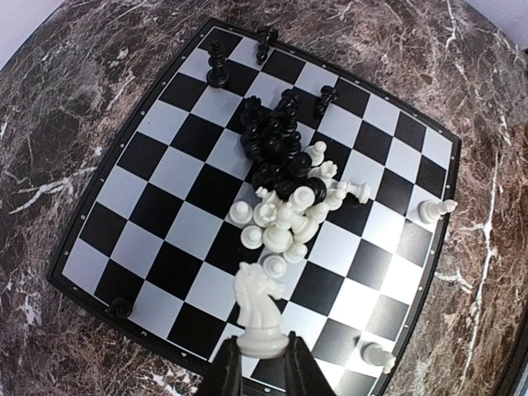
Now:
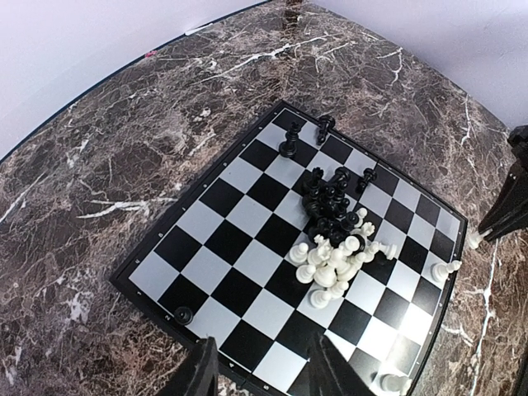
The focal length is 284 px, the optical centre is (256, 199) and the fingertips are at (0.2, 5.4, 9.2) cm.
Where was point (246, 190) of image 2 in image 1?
[170, 141]
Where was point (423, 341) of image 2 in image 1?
[412, 300]
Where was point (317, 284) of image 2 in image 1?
[269, 249]
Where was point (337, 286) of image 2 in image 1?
[293, 250]
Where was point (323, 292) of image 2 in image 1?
[278, 258]
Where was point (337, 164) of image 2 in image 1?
[284, 85]
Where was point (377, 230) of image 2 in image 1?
[343, 167]
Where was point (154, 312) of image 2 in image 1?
[94, 307]
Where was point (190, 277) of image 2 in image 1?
[121, 261]
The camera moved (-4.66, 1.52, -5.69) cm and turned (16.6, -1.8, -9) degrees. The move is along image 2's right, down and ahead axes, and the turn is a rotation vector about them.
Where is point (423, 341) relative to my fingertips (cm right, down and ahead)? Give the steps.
Match in image 1: (412, 300)
Lens distortion: too large to triangulate
Estimated depth ~ 21.2 cm
Right of the camera ~ 15.7 cm
Down from the camera ~ 13.5 cm
From the fingertips = (right, down, depth) - fingertips = (15.7, 13.5, 21.2) - (0.2, 5.4, 9.2) = (15.5, 8.1, 12.0) cm
If I closed now, would that point be between the fingertips? no
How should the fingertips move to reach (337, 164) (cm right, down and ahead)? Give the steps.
Match in image 1: (284, 85)
Lens distortion: small
Without the rotation = (284, 85) rotated by (-16.6, 1.8, 9) degrees = (301, 178)
Disparity in x = 301 - 337 = -36 px
Pixels from centre = 301 - 256 = 45 px
Depth = (focal length * move right - pixels from centre * move ahead) / disparity = (284 * (-4.66) - 45 * (-5.69)) / (-36) = (-1323.44 - (-256.05)) / (-36) = -1067.39 / (-36) = 29.6 cm
Right of the camera ~ 8.7 cm
Down from the camera ~ -3.7 cm
From the fingertips = (right, down, depth) - fingertips = (8.7, -3.7, 29.6) - (0.2, 5.4, 9.2) = (8.5, -9.1, 20.4) cm
If I closed now, would that point be between the fingertips? no
